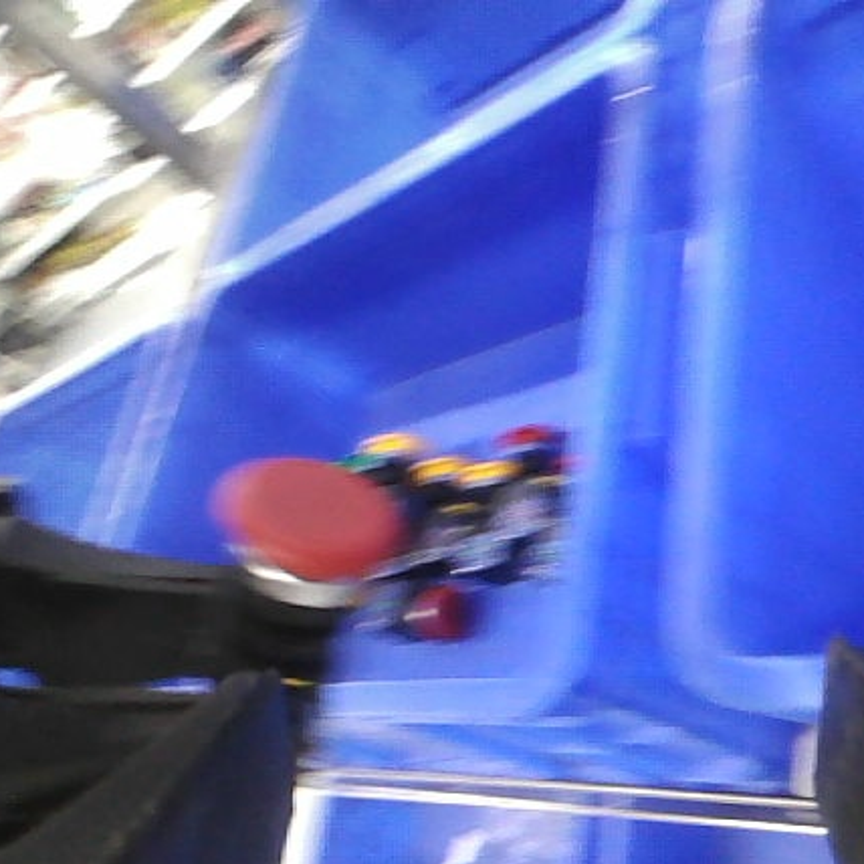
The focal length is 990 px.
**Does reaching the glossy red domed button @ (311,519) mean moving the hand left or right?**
left

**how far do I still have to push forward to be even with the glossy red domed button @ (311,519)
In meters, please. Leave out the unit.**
0.095

